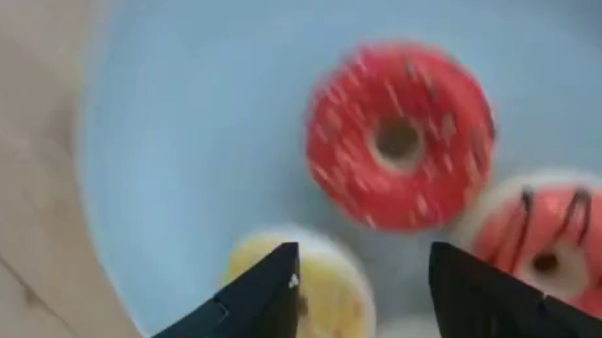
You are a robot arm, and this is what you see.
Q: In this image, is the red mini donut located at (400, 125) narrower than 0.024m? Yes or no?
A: no
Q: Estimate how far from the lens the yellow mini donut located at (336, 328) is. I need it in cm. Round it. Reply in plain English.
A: In camera coordinates, the yellow mini donut located at (336, 328) has a depth of 12cm.
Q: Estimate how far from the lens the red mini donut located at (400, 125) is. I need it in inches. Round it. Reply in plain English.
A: Relative to the camera, the red mini donut located at (400, 125) sits at a depth of 4in.
